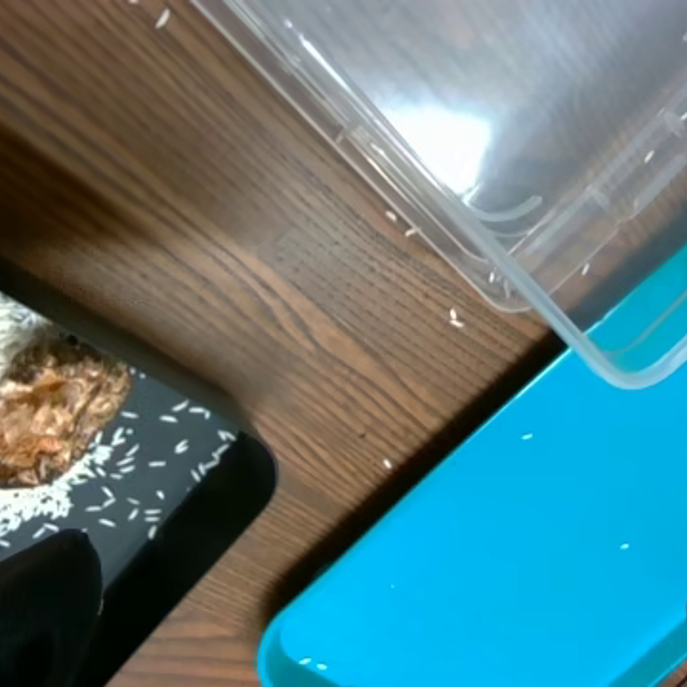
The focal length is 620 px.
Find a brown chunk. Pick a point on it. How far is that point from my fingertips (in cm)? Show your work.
Where the fingertips would meet: at (390, 565), depth ≈ 9.5 cm
Brown chunk: at (54, 403), depth ≈ 21.8 cm
Ahead = object depth - fingertip depth = 21.8 - 9.5 = 12.3 cm
Right of the fingertips ≈ -12.0 cm
Down from the fingertips ≈ -1.3 cm
Total distance = √(ahead² + right² + down²) = √(12.3² + (-12.0)² + (-1.3)²) = 17.2 cm
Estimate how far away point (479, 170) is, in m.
0.261
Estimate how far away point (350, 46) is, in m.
0.225
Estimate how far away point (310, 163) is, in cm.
23.8
